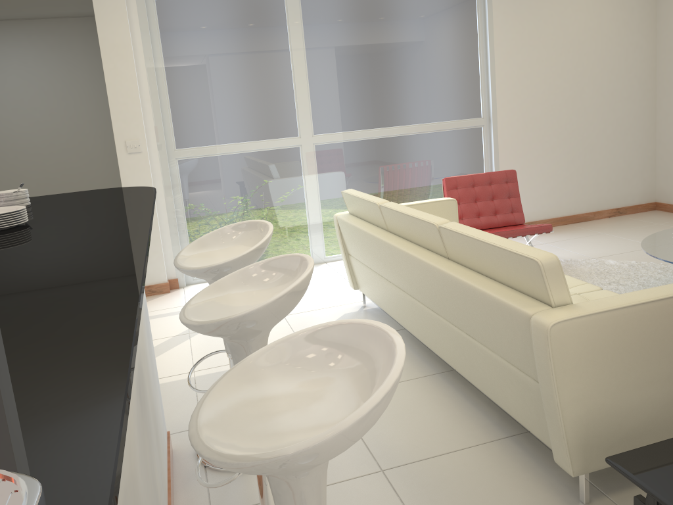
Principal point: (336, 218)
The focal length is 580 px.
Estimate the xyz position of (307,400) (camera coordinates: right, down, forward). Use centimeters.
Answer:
(-6, 38, 121)

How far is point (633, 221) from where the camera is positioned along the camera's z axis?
21.0ft

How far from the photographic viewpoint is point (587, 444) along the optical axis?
2.00 m

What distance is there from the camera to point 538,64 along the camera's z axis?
6141 millimetres

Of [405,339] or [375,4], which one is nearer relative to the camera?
[405,339]

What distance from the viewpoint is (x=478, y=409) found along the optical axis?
9.24ft

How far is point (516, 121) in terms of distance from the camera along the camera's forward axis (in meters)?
6.17

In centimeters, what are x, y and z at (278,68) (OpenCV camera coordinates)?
(-55, -140, 545)

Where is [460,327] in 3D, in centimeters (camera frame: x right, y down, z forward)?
(56, 49, 264)

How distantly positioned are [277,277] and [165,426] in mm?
1106

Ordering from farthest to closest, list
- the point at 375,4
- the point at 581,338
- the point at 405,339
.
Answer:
the point at 375,4 → the point at 405,339 → the point at 581,338

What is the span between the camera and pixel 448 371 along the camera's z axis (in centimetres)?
324

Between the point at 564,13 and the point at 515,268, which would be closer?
the point at 515,268

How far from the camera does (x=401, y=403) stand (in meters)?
2.94

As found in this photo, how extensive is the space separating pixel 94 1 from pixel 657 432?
4.88 meters

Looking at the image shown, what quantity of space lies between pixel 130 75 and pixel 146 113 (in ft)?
1.15

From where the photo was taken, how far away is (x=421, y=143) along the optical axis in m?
5.97

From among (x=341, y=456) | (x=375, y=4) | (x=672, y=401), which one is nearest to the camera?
(x=672, y=401)

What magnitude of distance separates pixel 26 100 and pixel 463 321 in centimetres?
809

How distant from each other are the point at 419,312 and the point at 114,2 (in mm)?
3671

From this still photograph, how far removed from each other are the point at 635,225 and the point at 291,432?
19.8ft

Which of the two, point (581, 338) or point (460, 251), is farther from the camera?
point (460, 251)

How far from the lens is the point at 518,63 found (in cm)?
607
